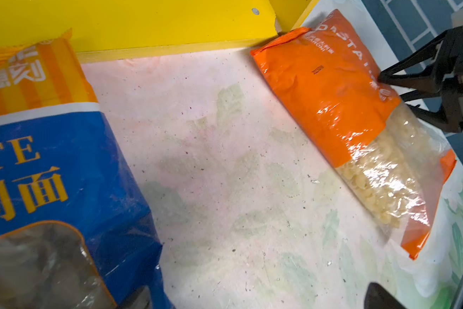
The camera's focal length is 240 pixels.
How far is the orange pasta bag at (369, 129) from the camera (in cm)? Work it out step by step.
True size ≈ 25.0 cm
Edges: (291, 31), (435, 211)
Size in the image = √((435 - 291)² + (211 - 31)²) = 231 px
Distance from the camera = focal length × true size / size in the image = 240 × 25.0 / 231 = 26.0 cm
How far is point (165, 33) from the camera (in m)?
0.22
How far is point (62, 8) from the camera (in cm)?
18.5
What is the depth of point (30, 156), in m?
0.11
